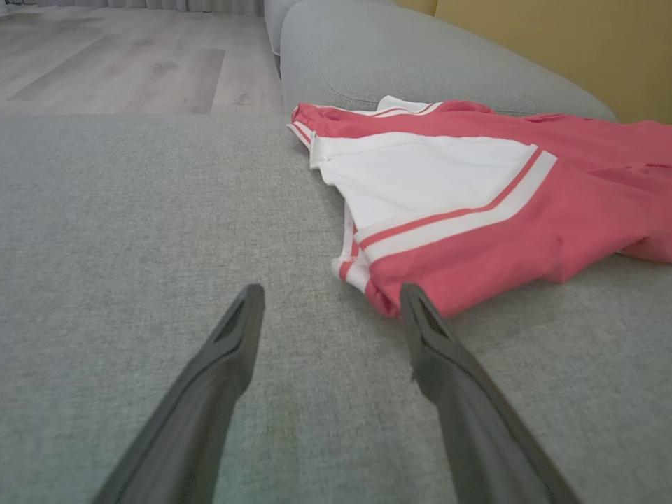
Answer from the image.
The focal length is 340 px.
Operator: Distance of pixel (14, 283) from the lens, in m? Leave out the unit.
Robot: 0.129
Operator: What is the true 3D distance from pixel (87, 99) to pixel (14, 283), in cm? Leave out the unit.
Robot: 147.6
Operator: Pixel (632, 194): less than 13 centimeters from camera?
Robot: no
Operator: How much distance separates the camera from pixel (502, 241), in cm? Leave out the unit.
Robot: 15.1
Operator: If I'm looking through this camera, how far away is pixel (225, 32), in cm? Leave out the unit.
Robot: 234.2
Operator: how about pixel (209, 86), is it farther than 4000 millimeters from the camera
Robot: no
